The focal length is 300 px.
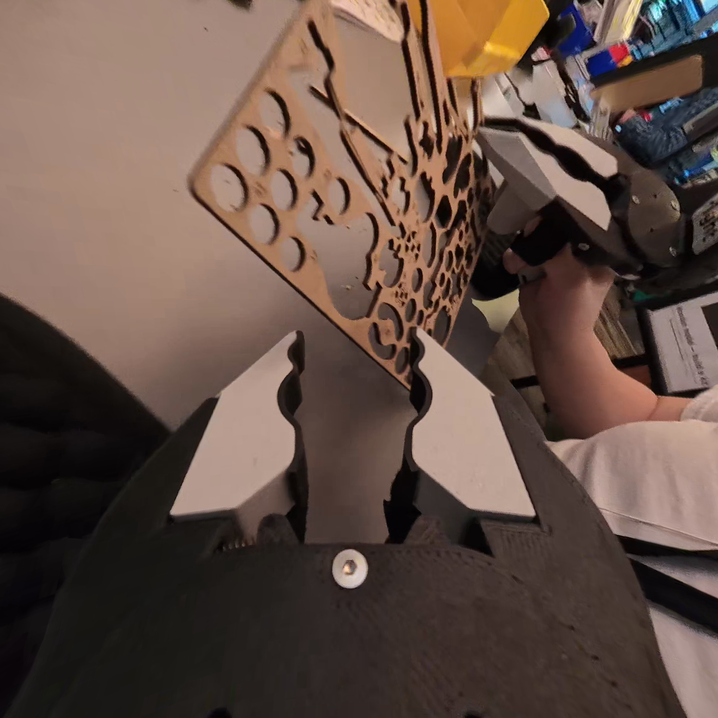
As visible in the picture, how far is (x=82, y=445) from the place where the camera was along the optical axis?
9.3cm

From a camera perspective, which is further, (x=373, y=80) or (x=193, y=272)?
(x=373, y=80)

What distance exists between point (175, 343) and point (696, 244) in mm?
315

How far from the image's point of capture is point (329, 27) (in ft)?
0.277

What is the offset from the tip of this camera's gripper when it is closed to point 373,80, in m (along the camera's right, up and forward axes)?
(0.015, 0.261, 0.145)

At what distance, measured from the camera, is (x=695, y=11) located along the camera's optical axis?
12.365ft

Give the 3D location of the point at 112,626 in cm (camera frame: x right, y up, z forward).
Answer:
(-3.9, -4.2, 4.7)

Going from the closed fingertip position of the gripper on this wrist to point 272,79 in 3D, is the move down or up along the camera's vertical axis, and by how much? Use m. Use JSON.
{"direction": "up", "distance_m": 0.056}

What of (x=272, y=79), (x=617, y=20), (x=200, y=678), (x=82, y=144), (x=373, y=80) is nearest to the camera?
(x=200, y=678)

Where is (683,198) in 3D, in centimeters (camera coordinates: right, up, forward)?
(143.7, 71.1, 133.3)

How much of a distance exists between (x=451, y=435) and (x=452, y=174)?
0.152 m

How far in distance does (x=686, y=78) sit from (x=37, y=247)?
1523 mm

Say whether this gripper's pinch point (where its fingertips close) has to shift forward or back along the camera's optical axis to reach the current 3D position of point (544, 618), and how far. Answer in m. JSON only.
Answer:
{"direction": "back", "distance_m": 0.108}

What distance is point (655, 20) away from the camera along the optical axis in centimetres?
397.3

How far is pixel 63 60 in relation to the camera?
13.6 cm

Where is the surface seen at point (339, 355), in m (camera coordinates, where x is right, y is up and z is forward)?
(-0.012, 0.002, 0.181)

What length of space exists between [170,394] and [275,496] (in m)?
0.083

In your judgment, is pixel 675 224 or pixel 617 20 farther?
pixel 617 20

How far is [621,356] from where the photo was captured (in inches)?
122.63

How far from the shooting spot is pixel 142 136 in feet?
0.485

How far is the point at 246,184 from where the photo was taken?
0.262 feet

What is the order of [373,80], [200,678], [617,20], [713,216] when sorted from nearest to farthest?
1. [200,678]
2. [713,216]
3. [373,80]
4. [617,20]

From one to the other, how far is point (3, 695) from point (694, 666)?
260 mm

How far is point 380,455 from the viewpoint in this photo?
17.8 centimetres

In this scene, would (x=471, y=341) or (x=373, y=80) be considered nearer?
(x=471, y=341)

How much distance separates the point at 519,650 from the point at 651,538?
22.8 cm

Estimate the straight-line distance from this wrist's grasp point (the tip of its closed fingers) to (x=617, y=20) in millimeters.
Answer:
2352
